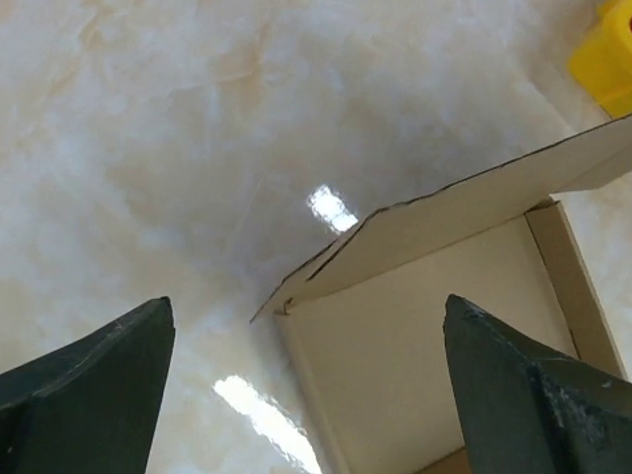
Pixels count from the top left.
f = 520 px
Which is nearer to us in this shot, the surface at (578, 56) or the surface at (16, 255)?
The surface at (16, 255)
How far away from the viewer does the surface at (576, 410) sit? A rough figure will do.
76 millimeters
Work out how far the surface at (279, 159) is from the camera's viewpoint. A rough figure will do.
329 millimeters
